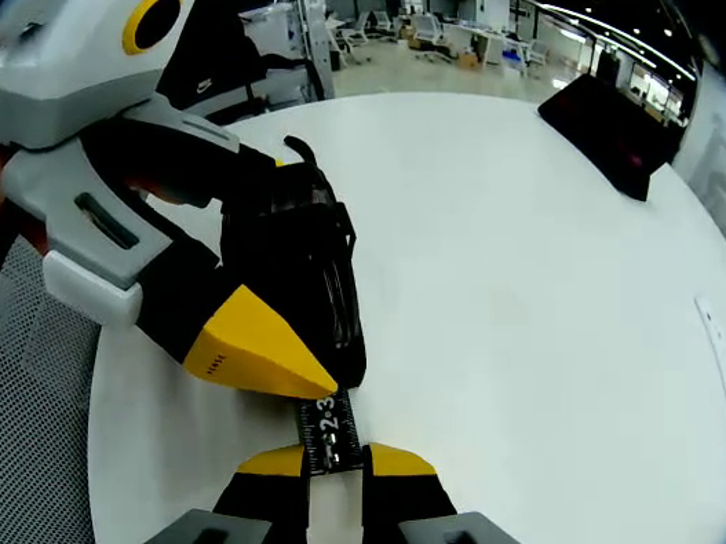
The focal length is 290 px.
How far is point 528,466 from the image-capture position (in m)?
0.108

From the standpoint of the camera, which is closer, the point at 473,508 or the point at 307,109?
the point at 473,508

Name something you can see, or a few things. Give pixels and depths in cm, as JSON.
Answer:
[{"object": "case", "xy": [301, 262], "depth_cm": 8.8}]

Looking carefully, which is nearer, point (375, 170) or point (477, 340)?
point (477, 340)

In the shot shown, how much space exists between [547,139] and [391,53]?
4277mm

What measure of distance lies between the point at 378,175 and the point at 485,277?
12.6cm

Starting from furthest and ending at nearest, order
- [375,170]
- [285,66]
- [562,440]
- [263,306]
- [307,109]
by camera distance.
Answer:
[285,66] > [307,109] > [375,170] > [562,440] > [263,306]

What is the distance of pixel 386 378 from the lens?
0.142 m

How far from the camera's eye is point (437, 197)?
0.224m

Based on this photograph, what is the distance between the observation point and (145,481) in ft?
0.329

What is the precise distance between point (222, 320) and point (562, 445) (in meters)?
0.174

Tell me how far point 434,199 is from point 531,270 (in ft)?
0.303

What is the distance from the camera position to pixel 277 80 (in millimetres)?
746

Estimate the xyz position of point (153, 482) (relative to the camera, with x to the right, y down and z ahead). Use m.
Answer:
(-0.118, 0.119, 0.101)

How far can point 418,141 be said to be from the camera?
28.4 cm

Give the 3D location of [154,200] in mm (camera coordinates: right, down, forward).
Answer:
(-242, -92, 275)

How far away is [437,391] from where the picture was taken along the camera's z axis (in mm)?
136

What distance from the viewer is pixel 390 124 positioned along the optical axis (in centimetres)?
31.3
